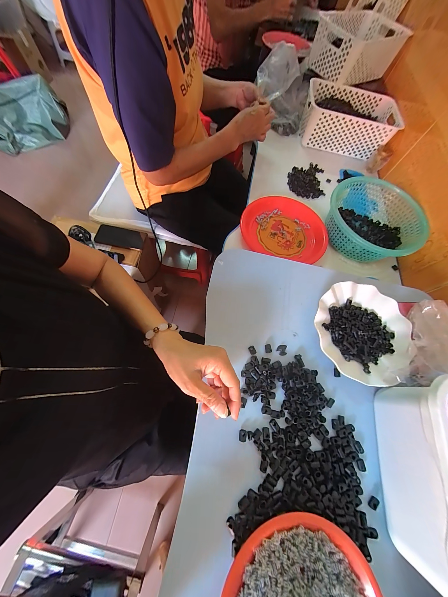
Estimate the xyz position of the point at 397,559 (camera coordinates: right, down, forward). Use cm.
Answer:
(23.2, 35.0, 26.1)

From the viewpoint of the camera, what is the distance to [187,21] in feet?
1.40

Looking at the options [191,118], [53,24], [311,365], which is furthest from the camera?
[53,24]

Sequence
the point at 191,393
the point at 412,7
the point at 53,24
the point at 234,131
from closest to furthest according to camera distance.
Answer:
1. the point at 191,393
2. the point at 234,131
3. the point at 412,7
4. the point at 53,24

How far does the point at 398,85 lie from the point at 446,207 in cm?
56.5

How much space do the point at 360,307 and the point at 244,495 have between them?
14.65 inches

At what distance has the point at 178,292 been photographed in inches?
40.21

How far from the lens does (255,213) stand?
53.0 centimetres

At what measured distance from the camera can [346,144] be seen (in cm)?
64.8

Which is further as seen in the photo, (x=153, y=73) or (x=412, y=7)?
(x=412, y=7)

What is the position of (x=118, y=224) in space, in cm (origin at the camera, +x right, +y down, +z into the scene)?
(-38.3, -26.9, 70.7)

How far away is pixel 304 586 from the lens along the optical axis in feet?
0.77

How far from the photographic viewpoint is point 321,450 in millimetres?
298

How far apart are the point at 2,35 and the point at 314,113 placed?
75.56 inches

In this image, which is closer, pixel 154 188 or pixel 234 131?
pixel 234 131

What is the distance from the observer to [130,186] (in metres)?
0.62

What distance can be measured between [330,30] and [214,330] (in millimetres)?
942

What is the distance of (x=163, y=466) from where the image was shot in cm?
42.4

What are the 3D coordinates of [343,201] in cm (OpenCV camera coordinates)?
(33.3, -27.2, 54.4)

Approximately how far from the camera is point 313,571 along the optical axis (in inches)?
9.46

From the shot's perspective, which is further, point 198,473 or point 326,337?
point 326,337

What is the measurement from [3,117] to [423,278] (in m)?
2.15

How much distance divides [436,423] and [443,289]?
333 millimetres
